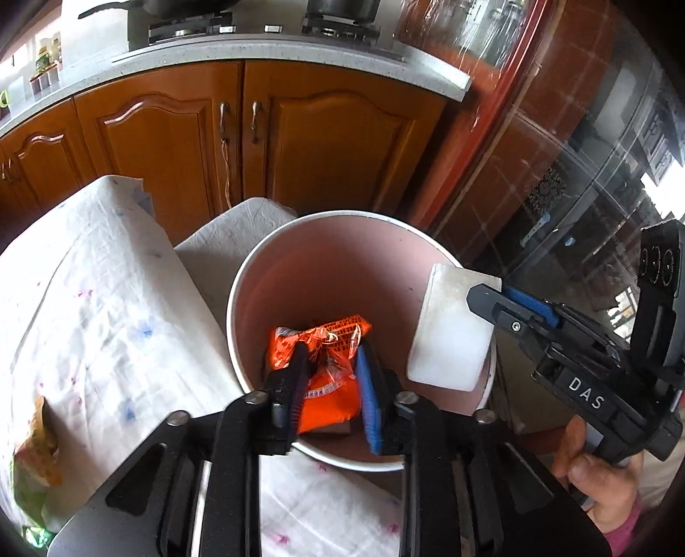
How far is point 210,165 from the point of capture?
0.555 metres

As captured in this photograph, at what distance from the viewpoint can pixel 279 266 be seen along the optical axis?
21.9 cm

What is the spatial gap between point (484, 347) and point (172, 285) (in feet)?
0.773

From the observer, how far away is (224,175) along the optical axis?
58.7cm

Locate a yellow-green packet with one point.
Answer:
[37, 454]

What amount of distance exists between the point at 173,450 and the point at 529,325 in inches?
6.30

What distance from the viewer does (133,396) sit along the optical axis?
0.127m

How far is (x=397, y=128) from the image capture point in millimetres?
526

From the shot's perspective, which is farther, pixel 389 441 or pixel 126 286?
pixel 126 286

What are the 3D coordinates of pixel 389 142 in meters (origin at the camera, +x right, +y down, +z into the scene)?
(0.143, -0.331, 0.560)

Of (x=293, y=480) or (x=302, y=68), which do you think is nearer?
(x=293, y=480)

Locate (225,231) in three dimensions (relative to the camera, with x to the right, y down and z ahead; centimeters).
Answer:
(-20.4, -9.8, 48.3)

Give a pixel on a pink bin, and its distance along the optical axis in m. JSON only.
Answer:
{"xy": [257, 274], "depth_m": 0.191}

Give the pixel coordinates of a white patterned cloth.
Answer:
(99, 309)

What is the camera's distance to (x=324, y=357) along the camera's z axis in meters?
0.119

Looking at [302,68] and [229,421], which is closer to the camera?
[229,421]

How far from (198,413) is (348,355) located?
0.337 feet

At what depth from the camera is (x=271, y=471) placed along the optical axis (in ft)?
0.408

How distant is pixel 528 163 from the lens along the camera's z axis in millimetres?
372

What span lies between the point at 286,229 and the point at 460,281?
12.9 centimetres

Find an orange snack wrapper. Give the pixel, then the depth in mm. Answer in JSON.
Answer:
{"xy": [326, 377], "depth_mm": 121}
